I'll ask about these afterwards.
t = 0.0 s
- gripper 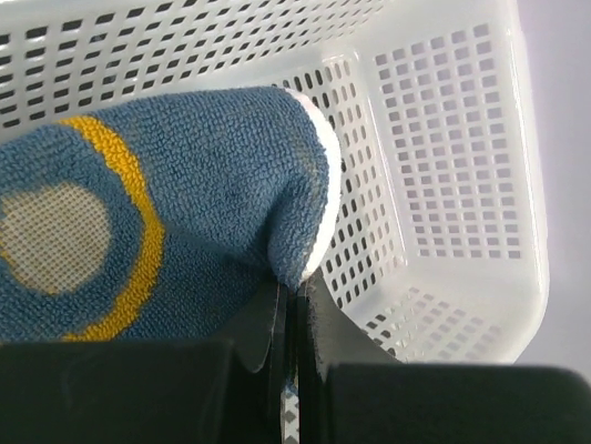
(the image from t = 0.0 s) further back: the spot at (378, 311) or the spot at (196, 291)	the spot at (378, 311)
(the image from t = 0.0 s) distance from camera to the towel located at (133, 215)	0.14 meters
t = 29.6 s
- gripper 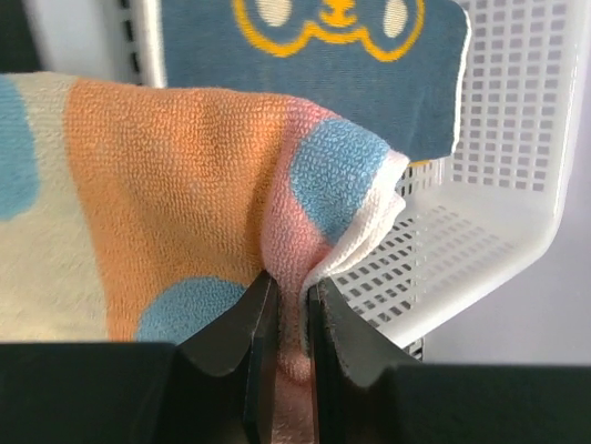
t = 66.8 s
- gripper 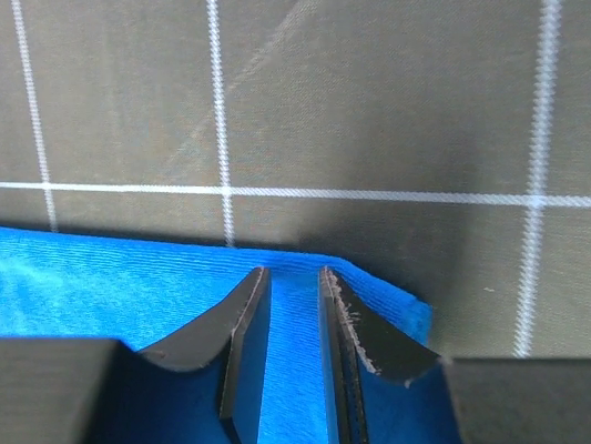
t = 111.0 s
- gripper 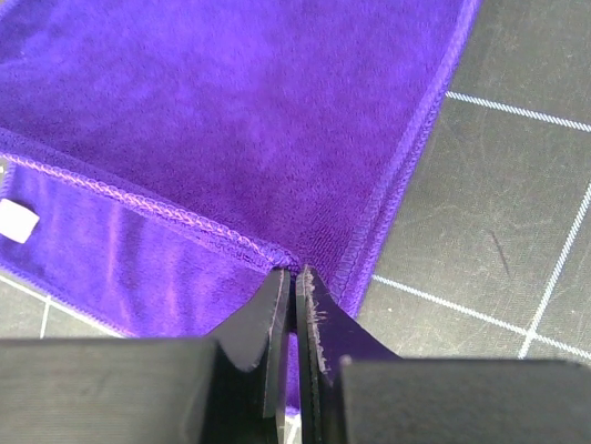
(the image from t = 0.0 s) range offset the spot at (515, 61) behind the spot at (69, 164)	0.12 meters
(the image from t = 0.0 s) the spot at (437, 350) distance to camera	0.30 meters
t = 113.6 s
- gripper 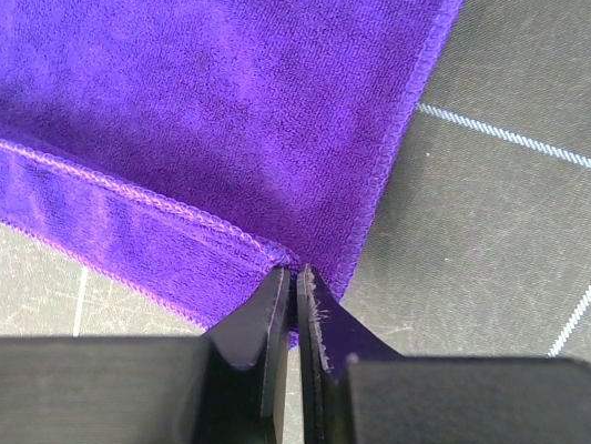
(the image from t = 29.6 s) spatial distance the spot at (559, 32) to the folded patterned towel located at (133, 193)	0.33 meters
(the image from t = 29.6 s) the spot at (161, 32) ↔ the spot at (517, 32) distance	0.27 meters
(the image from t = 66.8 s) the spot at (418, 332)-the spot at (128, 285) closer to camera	the spot at (418, 332)
